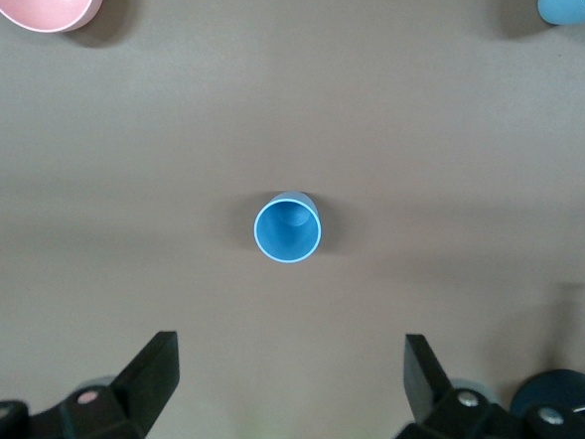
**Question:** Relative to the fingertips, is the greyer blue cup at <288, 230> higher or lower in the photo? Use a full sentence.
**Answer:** The greyer blue cup at <288, 230> is higher in the photo.

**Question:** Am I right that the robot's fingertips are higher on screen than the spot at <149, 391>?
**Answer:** Yes.

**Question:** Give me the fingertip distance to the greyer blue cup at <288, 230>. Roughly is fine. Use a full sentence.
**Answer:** The greyer blue cup at <288, 230> is located 38 cm from the end effector's fingertips.

